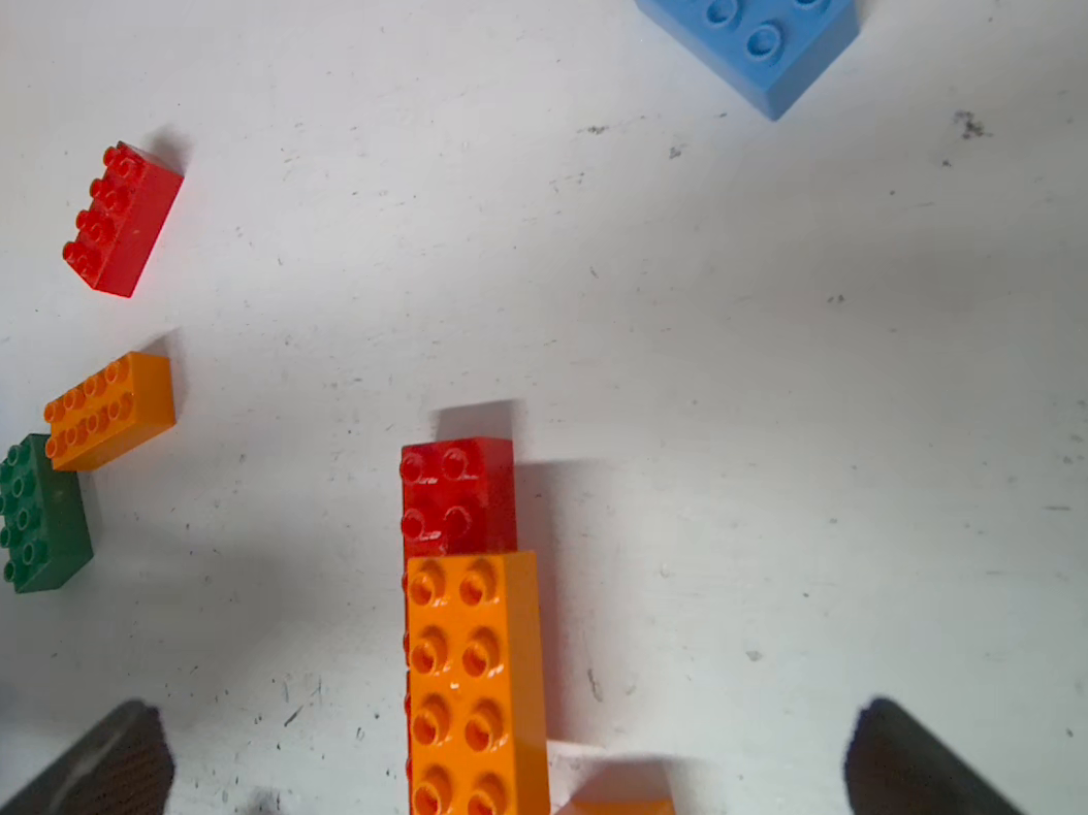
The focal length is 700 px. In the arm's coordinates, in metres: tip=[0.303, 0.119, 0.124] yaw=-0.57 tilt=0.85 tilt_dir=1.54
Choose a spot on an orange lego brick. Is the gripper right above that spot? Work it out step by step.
Orange lego brick: pixel (116, 411)
Where the gripper would land: (722, 632)
Offset right in the image ≈ -0.248 m
Offset up in the image ≈ 0.070 m
Image right, in the arm's axes = (cos(yaw), sin(yaw)) = (cos(-0.57), sin(-0.57)) = (0.842, -0.540)
Image up, in the arm's axes = (-sin(yaw), cos(yaw)) = (0.540, 0.842)
Move = offset right · image right + offset up · image up = -0.248 · (0.842, -0.540) + 0.070 · (0.540, 0.842) = (-0.171, 0.193) m
Goal = tip + move = (0.303, 0.119) + (-0.171, 0.193) = (0.132, 0.312) m
Distance to move = √((-0.171)² + 0.193²) = 0.258 m
Lined up (within 0.02 m)? 0.258 ≥ 0.02, so no
